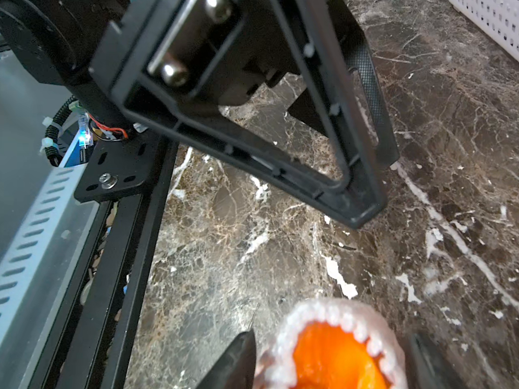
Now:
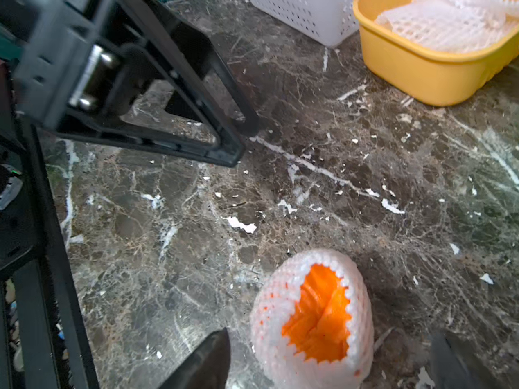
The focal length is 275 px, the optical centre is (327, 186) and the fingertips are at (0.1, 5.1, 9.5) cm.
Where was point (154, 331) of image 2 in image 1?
[196, 356]
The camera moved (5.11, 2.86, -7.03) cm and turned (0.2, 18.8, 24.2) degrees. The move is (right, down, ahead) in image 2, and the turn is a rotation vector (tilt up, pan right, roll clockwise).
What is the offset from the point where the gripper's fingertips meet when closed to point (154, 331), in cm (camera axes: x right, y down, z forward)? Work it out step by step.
Match in image 1: (196, 356)
Lens distortion: small
With the camera's turn undone = (196, 356) rotated by (-0.2, -18.8, -24.2) degrees = (172, 457)
Shift in y = 457 - 331 = 126 px
Pixels from centre = 457 - 186 = 271 px
Depth = (focal length * move down - pixels from centre * move ahead) / shift = (275 * 2.86 - 271 * (-7.03)) / 126 = (786.5 - (-1905.13)) / 126 = 2691.63 / 126 = 21.4 cm
Right of the camera ≈ -13.6 cm
Down from the camera ≈ 10.5 cm
From the fingertips = (right, down, depth) - fingertips = (-13.6, 10.5, 21.4) - (0.1, 5.1, 9.5) = (-13.7, 5.4, 11.9) cm
Between the fingers? no
